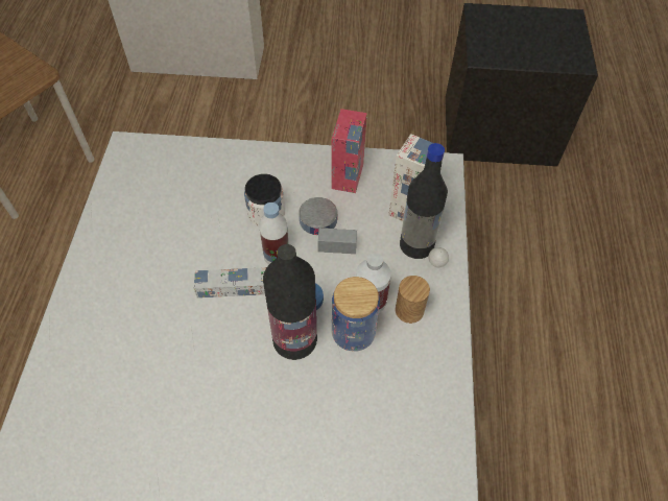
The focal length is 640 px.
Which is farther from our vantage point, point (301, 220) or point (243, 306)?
point (301, 220)

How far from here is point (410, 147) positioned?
128.7 cm

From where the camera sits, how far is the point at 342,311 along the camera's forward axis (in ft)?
3.735

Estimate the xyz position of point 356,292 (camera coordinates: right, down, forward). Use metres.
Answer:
(0.040, 0.076, 1.157)

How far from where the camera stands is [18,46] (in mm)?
2401

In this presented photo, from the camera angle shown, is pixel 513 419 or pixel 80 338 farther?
pixel 513 419

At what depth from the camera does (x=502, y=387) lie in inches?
84.62

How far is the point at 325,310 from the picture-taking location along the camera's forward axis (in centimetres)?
130.5

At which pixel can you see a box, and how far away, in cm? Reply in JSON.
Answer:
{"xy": [348, 150], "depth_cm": 136.4}

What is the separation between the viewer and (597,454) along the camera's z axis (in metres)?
2.028

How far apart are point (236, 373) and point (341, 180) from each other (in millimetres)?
495

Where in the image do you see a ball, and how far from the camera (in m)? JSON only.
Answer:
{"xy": [438, 257], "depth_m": 1.333}

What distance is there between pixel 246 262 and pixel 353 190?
29.9 centimetres

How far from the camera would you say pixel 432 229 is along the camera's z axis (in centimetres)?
129.3

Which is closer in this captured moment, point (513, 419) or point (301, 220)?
point (301, 220)

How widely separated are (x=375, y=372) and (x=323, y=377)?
0.101 m

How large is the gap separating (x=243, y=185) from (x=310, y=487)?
2.289 feet

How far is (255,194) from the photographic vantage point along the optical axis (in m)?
1.351

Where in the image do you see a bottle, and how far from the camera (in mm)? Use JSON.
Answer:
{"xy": [424, 207], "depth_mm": 1228}

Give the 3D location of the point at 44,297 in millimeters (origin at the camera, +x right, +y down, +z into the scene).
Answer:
(-1051, 172, 2327)
